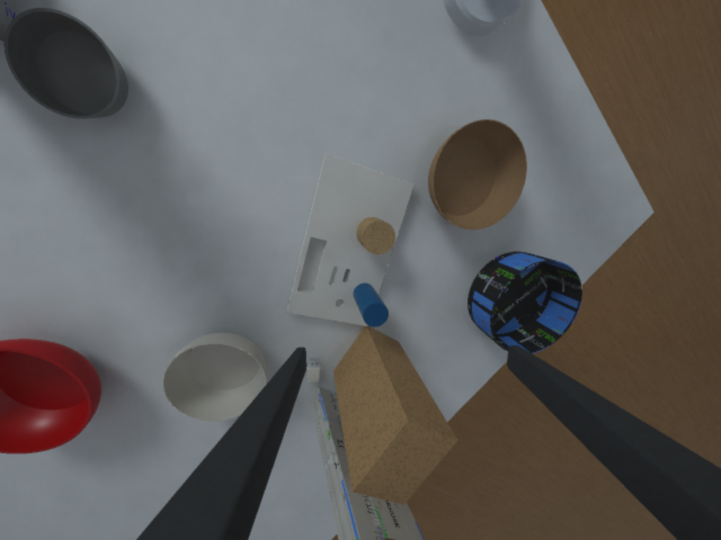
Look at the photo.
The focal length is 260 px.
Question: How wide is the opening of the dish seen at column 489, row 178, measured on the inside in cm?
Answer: 12 cm

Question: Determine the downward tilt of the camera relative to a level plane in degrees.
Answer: 69°

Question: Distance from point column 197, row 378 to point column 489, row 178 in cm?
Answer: 46 cm

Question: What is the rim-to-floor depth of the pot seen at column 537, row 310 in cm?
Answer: 5 cm

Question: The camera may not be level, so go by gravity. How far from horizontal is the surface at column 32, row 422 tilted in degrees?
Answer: 54°

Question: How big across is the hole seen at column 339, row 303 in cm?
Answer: 1 cm

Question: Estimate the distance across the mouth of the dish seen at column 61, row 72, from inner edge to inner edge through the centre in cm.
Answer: 7 cm

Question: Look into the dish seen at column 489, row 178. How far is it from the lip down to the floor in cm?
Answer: 4 cm

